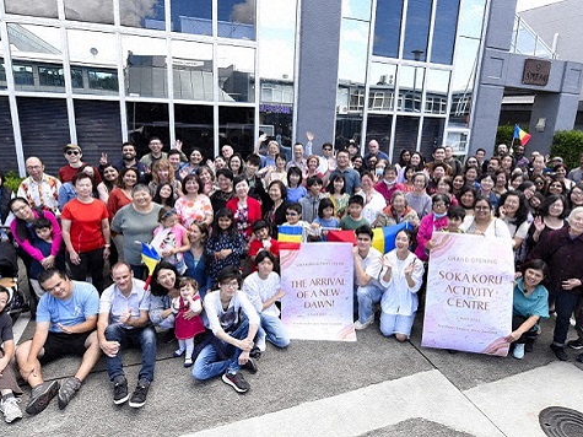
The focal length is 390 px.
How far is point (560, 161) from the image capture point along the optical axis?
280 inches

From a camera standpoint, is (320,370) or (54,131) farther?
(54,131)

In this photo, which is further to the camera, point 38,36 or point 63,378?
point 38,36

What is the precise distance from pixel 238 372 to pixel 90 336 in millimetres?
1567

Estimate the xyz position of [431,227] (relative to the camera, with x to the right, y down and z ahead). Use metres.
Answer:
(1.83, 0.12, 5.01)

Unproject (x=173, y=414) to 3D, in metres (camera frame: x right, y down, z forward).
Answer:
(-1.03, 1.71, 3.43)

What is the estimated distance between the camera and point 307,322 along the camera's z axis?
4786 millimetres

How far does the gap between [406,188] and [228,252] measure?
10.8 ft

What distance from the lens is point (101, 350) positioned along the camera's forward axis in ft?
13.2

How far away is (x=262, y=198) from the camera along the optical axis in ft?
19.0

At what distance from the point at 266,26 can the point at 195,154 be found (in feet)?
14.7

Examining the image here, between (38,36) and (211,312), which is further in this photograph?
(38,36)

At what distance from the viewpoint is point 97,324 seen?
3.97 m

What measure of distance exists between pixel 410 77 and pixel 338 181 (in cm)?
670

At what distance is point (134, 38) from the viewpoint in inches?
324

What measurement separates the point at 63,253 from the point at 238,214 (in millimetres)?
2216

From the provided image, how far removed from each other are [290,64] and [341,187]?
5.09 metres

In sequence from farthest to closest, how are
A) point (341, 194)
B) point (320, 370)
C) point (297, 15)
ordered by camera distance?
point (297, 15) > point (341, 194) > point (320, 370)

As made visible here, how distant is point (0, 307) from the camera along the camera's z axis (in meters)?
3.46

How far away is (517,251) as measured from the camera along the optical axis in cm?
496

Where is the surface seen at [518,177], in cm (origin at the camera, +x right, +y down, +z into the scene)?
(383, -69, 644)

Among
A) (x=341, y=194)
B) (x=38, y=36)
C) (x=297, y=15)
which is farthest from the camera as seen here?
(x=297, y=15)

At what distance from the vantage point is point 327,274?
477 cm
